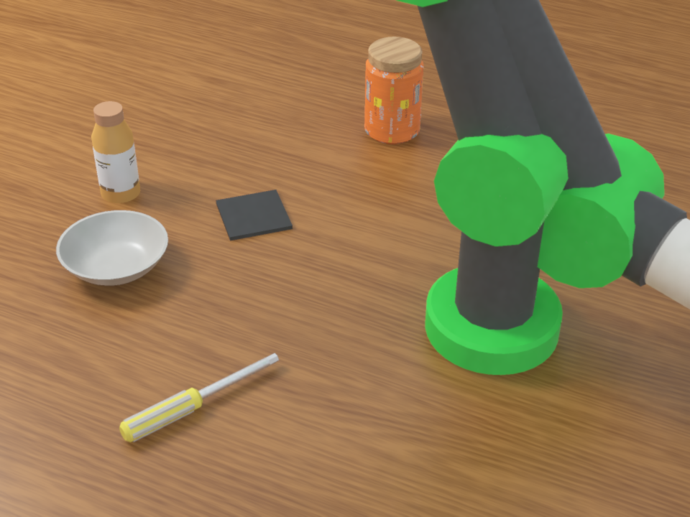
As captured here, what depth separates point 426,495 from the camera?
35.58 inches

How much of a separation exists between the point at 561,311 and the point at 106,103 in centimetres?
52.1

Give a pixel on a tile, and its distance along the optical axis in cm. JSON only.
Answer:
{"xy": [254, 215], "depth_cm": 118.7}

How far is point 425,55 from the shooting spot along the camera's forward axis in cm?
146.7

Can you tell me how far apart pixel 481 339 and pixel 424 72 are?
537 millimetres

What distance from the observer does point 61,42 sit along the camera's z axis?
148.9 centimetres

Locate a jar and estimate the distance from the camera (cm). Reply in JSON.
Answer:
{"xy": [393, 90], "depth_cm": 124.9}

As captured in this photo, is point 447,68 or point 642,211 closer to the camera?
point 447,68

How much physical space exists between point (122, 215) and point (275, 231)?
6.33 inches

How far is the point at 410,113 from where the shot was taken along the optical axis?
1275mm

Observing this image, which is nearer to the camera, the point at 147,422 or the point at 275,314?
the point at 147,422

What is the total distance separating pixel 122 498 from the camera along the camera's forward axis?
2.951 ft

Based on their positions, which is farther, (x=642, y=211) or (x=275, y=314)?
(x=275, y=314)

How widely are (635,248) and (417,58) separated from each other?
415mm

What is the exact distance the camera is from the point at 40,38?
1.497 metres

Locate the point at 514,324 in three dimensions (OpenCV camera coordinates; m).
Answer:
(0.155, 0.060, 1.006)

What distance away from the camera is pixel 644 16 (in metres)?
1.556

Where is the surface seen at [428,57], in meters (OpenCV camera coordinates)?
(0.110, -0.268, 1.464)

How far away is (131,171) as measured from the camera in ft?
3.916
